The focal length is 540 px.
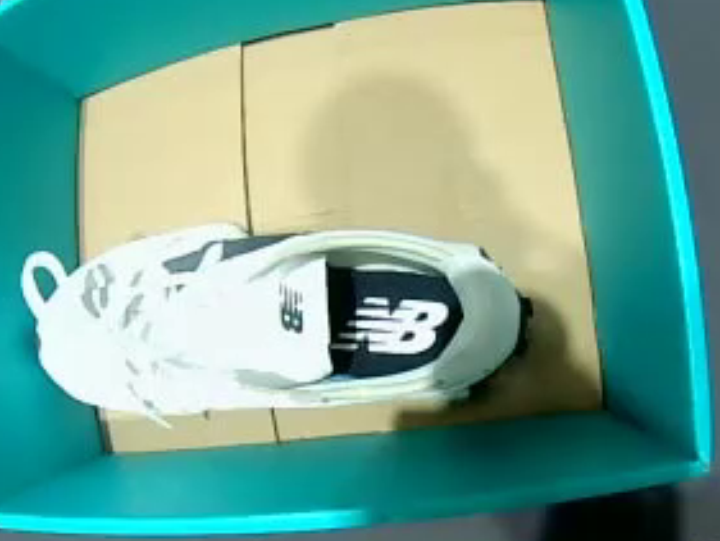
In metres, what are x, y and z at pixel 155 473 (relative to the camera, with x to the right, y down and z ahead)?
(-0.126, 0.112, 0.291)

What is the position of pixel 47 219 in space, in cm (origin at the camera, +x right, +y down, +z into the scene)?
(-22.3, -4.5, 34.0)

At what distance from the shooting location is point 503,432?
28.3cm

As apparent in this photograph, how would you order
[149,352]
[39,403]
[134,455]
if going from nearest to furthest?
[149,352] → [39,403] → [134,455]

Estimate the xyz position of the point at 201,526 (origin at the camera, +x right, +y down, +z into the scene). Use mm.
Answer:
(-72, 103, 204)

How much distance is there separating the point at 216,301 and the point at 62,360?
0.122 metres

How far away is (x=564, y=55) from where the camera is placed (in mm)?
303

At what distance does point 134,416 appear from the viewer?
356mm

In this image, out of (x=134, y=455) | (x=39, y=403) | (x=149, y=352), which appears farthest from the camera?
(x=134, y=455)

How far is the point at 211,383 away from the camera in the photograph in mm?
257

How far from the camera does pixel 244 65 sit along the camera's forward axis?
0.365m

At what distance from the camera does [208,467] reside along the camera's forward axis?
290 mm

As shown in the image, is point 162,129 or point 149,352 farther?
point 162,129

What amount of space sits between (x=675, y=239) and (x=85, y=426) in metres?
0.378

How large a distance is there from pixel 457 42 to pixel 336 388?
0.788 feet

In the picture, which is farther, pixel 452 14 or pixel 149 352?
pixel 452 14

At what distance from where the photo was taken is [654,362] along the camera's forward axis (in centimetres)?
21.5

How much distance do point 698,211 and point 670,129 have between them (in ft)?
0.532

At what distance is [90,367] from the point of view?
28.2 cm

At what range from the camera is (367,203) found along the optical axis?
0.342 metres

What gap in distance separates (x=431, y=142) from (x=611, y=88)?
5.06 inches

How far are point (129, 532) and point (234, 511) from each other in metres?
0.055

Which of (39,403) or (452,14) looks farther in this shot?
(452,14)
